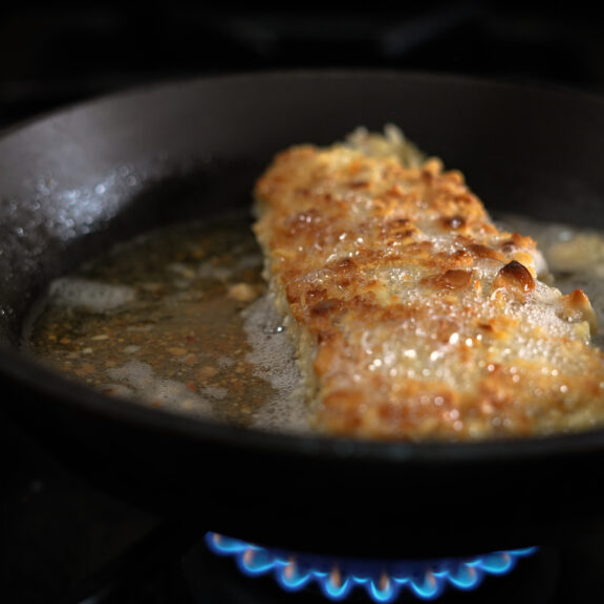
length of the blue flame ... 0.10 meters
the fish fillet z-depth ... 0.37 meters
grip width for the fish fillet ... 0.08 meters
